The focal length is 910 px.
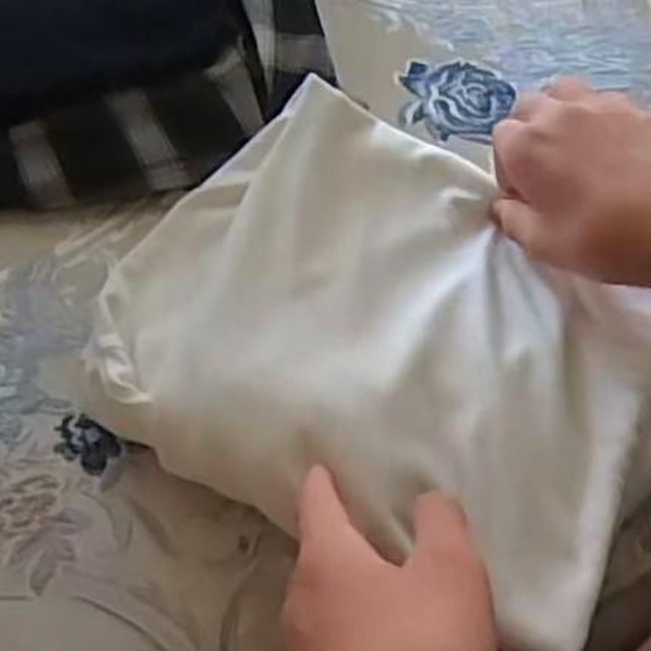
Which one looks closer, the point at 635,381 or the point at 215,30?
the point at 635,381

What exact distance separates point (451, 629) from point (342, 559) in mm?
47

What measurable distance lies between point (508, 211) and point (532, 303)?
52mm

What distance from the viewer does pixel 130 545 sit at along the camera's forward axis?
40.7 centimetres

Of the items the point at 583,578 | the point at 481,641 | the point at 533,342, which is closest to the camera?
the point at 481,641

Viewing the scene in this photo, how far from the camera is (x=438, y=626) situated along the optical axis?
0.254 meters

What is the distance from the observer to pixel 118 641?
0.393m

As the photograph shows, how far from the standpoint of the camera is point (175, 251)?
466mm

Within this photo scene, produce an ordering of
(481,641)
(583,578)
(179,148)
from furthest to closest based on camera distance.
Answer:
(179,148)
(583,578)
(481,641)

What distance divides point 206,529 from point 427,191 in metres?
0.205

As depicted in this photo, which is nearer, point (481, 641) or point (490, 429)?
point (481, 641)

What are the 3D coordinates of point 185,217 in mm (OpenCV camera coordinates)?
(-73, -57, 474)

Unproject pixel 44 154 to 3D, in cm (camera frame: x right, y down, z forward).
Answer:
(-15.6, -9.5, 50.3)

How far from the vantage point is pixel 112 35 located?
52.2cm

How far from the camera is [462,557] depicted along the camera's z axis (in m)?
0.276

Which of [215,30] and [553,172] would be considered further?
[215,30]

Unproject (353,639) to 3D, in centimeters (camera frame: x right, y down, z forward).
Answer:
(0.8, 8.5, 25.2)

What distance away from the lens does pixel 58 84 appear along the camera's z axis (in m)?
0.518

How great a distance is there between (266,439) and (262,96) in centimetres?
22.4

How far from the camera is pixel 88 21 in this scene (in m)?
0.523

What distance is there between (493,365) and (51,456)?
207 mm

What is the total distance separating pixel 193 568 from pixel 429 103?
0.318 metres

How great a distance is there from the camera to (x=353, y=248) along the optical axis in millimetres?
455
